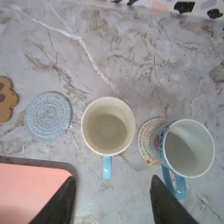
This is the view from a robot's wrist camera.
How far does the cream woven coaster at [145, 139] sit to either side of the jaws?
[A] right: 3.0 inches [B] left: 3.0 inches
=> A
Quick check: fingertips to the cream woven coaster at [145, 139], along the approach axis, how far?
[A] 29.2 inches [B] 6.7 inches [C] 61.0 inches [D] 14.0 inches
=> B
